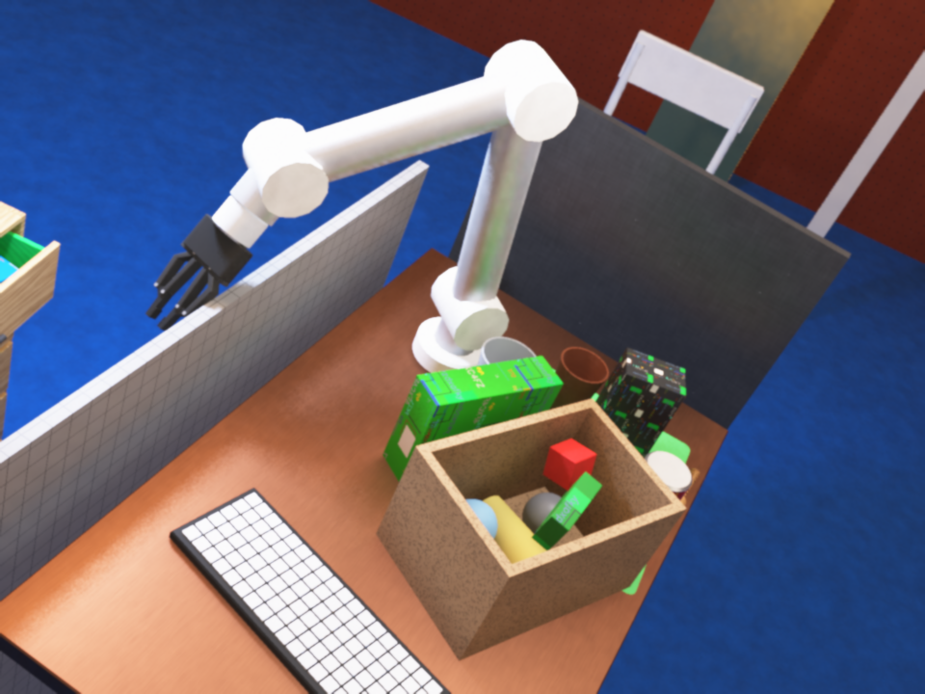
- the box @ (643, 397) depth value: 1.58 m
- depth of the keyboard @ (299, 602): 1.27 m
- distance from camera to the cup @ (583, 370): 1.69 m
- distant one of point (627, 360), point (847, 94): Point (847, 94)
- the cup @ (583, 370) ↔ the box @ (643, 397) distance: 0.14 m
